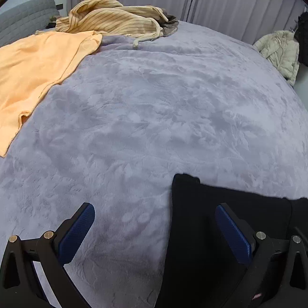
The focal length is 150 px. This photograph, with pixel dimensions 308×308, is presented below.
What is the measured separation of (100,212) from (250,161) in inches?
11.35

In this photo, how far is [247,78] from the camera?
0.43m

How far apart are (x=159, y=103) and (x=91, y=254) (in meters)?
0.30

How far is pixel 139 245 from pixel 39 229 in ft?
0.55

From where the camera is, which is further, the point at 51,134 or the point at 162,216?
the point at 51,134

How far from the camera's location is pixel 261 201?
0.19m

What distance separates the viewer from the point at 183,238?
16.1cm

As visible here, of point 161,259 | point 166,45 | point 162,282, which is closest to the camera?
point 162,282

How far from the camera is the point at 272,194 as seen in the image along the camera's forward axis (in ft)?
0.71

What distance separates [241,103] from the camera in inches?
13.07

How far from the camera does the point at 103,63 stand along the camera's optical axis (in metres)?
0.36

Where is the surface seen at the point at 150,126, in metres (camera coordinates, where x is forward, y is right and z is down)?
(0.270, -0.006, -0.052)

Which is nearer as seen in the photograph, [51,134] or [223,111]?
[51,134]

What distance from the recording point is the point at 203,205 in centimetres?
18.7

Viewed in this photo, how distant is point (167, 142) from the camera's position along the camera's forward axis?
0.841 feet

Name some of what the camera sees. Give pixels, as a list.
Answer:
- crumpled tan striped garment (110,21)

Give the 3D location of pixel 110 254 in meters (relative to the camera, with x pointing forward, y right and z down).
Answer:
(0.149, -0.056, 0.128)

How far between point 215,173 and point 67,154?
10.24 inches
